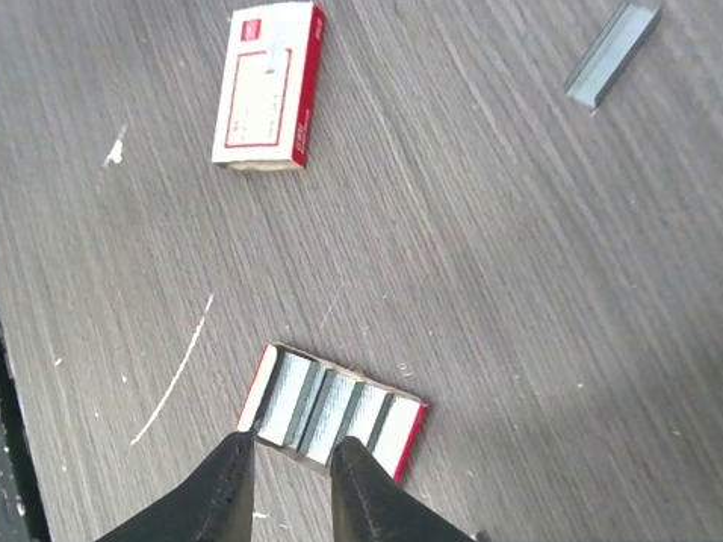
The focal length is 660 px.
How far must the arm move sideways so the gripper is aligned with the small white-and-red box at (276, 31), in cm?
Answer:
left 0.7
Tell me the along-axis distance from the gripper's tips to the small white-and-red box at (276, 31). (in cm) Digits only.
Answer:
20.4
